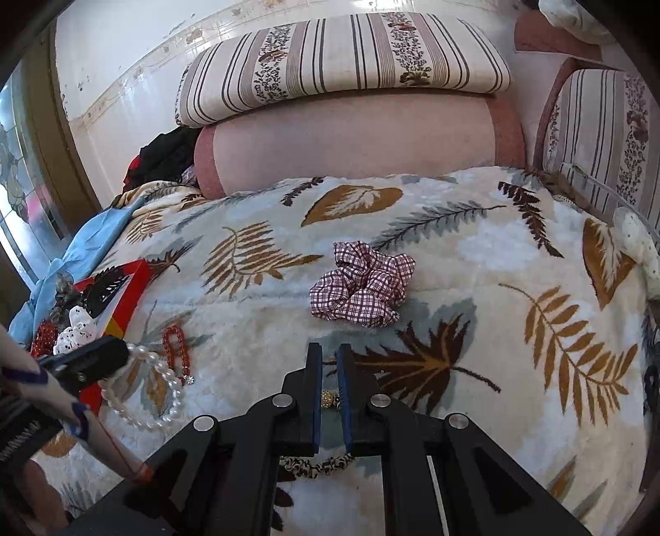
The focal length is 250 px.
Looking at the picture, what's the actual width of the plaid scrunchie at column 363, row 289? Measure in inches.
2.9
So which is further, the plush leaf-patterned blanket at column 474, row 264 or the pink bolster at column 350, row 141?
pink bolster
